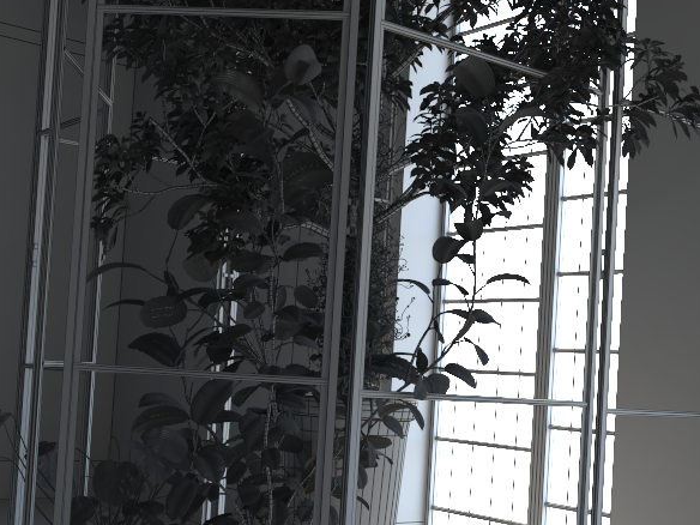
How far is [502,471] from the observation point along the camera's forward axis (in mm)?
6151

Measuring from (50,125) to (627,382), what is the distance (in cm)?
282

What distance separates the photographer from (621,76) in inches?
159

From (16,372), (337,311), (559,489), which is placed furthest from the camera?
(16,372)

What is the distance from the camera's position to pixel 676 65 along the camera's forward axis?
13.3 feet

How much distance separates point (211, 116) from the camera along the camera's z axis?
12.5 ft

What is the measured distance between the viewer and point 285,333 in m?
4.10

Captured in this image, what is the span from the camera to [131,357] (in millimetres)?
8881

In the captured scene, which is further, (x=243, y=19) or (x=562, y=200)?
(x=562, y=200)

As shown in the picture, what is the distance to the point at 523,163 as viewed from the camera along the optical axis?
466 centimetres

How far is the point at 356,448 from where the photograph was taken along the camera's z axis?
10.3ft

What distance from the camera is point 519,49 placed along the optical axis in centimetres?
472

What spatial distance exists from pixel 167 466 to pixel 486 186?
144 centimetres

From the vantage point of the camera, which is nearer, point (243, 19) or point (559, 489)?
point (243, 19)

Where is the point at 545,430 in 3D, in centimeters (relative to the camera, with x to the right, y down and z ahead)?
(107, 93, 591)

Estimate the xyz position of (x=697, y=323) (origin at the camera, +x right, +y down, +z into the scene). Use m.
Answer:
(1.48, 0.26, 4.71)

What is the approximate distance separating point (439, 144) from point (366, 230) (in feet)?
3.24

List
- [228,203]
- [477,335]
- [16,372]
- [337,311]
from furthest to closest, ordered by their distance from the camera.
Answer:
[16,372] > [477,335] > [228,203] > [337,311]

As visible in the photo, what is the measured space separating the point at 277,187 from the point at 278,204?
13 cm

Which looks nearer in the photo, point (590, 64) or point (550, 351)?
point (590, 64)

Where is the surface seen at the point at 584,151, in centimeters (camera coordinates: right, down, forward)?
(79, -37, 374)

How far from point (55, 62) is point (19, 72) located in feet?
17.6

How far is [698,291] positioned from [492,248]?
183 cm
